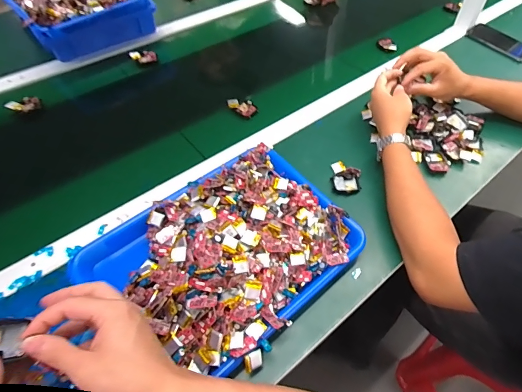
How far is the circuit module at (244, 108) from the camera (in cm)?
69.1
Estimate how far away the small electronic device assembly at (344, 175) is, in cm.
59.6
